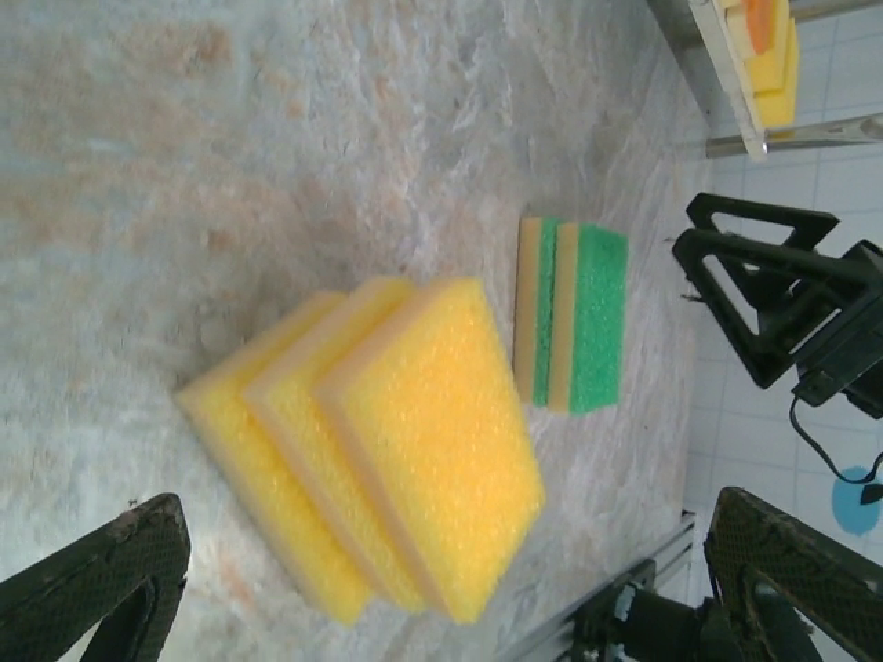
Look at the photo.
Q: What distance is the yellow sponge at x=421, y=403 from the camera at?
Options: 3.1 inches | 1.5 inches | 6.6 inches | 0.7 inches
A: 6.6 inches
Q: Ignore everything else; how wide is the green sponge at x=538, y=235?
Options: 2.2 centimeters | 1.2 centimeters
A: 2.2 centimeters
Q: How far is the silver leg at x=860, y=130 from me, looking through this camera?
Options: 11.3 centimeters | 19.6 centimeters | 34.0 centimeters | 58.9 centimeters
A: 58.9 centimeters
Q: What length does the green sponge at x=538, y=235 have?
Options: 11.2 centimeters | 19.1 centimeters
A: 11.2 centimeters
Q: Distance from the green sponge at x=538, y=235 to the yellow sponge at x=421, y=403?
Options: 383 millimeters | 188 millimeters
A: 188 millimeters
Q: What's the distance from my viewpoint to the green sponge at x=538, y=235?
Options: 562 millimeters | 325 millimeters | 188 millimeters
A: 325 millimeters
